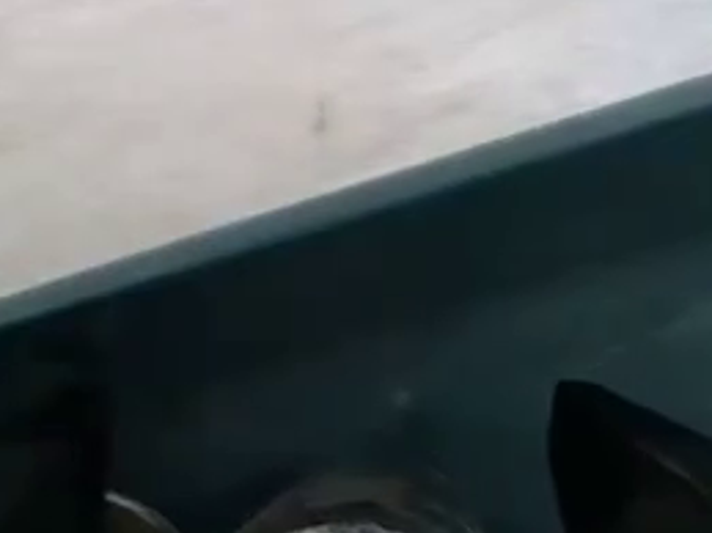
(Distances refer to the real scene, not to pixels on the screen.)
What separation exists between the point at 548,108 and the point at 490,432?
0.056m

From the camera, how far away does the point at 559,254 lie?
152mm

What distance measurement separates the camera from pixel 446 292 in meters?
0.152

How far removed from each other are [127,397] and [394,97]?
71 mm

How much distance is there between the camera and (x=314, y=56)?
6.38 inches

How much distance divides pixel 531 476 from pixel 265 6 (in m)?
0.095

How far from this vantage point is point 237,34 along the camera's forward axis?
0.163 metres

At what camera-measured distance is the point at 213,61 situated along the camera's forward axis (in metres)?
0.163

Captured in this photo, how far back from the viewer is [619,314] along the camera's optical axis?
0.494ft

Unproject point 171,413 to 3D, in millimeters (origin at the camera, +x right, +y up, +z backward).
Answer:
(-32, -25, -151)

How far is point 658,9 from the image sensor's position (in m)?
0.159

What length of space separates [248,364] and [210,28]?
0.063m

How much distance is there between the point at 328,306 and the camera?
15.2cm

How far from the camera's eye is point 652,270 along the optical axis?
5.93 inches

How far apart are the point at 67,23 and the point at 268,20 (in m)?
0.039

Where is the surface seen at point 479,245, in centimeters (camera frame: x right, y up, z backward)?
(2.0, 0.3, -15.2)

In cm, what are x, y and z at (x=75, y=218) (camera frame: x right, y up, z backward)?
(-5.3, 0.9, -16.4)
